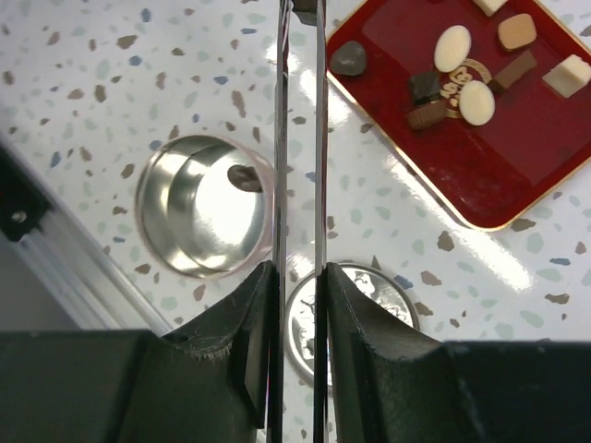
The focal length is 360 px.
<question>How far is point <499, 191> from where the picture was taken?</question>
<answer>33.2 centimeters</answer>
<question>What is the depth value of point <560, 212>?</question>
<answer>32.3 centimeters</answer>
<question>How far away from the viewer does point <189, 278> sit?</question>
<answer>34.7 centimeters</answer>
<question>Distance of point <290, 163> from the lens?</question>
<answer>37.4 centimeters</answer>
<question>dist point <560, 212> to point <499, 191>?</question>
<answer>5.6 centimeters</answer>
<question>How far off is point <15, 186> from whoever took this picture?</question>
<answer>43.5 centimeters</answer>
